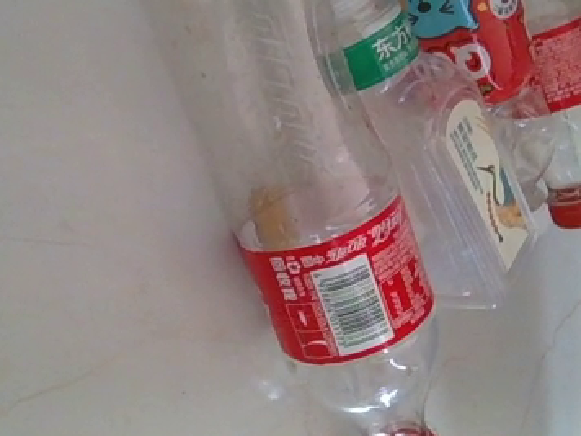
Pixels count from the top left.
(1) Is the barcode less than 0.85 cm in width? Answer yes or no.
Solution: no
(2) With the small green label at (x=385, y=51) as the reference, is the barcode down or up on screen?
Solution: down
